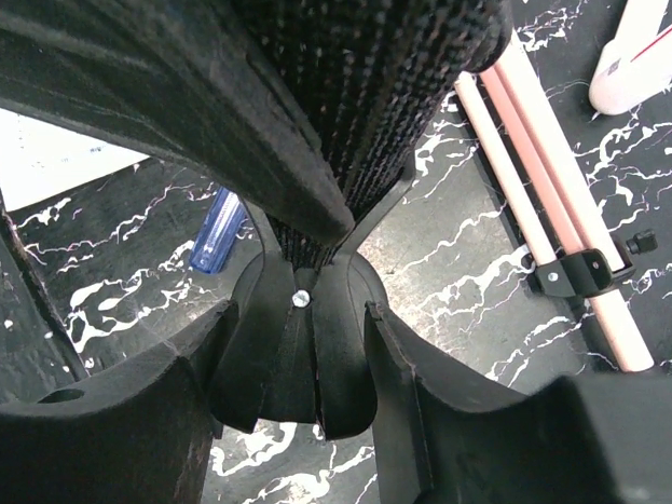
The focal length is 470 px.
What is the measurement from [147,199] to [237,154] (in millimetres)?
293

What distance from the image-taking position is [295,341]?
0.359 ft

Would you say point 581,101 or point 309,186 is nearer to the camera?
point 309,186

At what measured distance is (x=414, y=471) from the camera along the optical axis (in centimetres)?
7.3

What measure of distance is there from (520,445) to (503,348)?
30.6 cm

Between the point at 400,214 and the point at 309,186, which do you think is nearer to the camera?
the point at 309,186

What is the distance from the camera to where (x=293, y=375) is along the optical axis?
10.9 cm

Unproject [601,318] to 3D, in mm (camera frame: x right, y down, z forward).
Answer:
(173, 44, 307)

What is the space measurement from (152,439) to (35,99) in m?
0.06

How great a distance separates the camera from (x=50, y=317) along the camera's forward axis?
1.050 ft

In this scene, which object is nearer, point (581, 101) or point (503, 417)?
point (503, 417)

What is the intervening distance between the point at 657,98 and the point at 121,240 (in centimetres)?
40.7

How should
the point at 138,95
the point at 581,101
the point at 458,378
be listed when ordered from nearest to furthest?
the point at 138,95 → the point at 458,378 → the point at 581,101

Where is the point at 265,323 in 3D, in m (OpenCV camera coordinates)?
(-0.017, 0.017, 0.111)

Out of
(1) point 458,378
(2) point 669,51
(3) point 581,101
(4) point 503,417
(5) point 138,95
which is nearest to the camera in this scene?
(4) point 503,417

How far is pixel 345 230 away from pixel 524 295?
289mm

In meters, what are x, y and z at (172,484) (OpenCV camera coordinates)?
(-0.029, 0.042, 0.082)

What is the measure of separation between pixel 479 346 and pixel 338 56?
0.30 metres

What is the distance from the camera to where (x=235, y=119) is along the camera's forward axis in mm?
58

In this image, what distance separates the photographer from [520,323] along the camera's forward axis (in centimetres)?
33.2

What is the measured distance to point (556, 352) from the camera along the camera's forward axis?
1.086 ft

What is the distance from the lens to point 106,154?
32.7 cm

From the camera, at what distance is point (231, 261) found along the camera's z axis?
1.076ft
